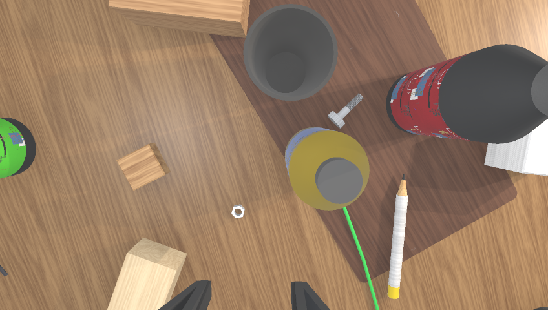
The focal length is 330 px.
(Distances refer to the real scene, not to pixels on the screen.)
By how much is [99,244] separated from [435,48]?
42.7 cm

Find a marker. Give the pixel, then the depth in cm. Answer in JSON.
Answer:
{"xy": [398, 240], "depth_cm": 36.5}

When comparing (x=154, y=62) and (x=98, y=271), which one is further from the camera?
(x=98, y=271)

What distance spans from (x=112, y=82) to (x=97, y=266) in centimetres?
20.9

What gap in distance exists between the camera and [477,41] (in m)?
0.353

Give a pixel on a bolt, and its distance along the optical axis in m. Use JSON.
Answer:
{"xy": [344, 112], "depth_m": 0.347}

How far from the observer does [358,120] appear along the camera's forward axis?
362 mm

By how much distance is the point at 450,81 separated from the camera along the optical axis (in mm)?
231

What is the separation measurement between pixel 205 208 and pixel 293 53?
0.194m

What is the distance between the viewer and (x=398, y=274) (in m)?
0.369

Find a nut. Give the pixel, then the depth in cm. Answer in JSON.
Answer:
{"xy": [235, 214], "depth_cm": 37.0}

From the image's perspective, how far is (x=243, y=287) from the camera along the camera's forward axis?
385 millimetres

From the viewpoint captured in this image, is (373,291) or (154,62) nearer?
(154,62)

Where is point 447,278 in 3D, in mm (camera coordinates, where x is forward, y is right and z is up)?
(383, 199, -141)

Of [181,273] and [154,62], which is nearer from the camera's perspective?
[154,62]

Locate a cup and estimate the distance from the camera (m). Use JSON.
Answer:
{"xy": [290, 52], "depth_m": 0.349}

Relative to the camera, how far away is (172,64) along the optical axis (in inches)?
14.02

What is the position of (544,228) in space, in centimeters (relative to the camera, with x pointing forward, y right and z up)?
(37.6, 30.4, -8.3)

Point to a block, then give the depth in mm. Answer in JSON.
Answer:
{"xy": [143, 166], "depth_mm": 348}

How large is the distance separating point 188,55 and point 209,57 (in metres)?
0.023

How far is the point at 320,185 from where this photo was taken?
0.728 feet

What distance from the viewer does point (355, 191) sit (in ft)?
0.730

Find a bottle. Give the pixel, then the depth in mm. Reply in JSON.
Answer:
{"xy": [326, 168], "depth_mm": 221}
